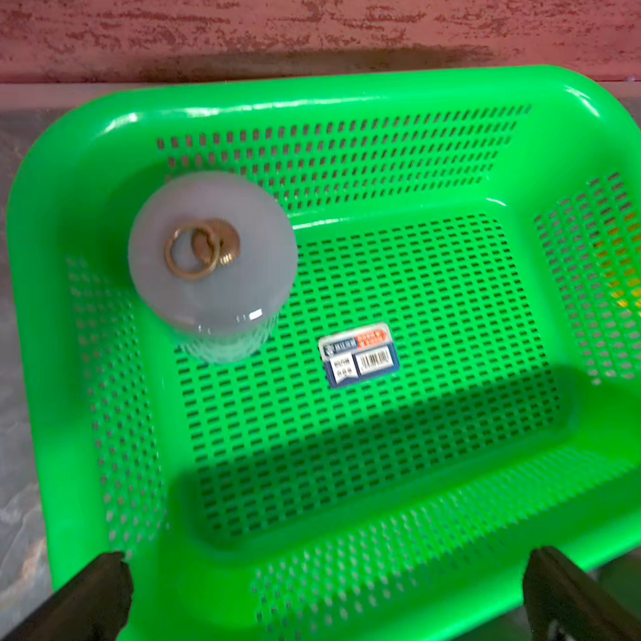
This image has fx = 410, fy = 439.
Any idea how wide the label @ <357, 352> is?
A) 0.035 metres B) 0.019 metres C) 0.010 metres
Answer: A)
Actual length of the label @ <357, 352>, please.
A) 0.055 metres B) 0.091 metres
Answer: A)
